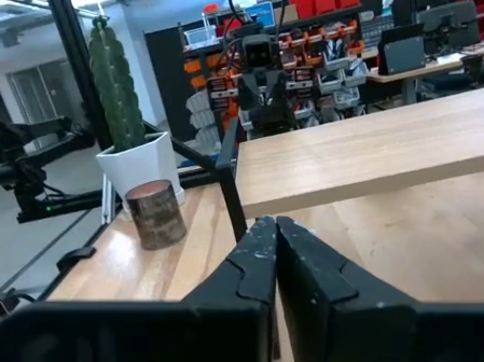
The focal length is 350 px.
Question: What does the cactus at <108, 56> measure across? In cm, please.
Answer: about 6.4cm

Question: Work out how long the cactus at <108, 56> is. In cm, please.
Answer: about 23.5cm

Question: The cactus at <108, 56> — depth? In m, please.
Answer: about 0.616m

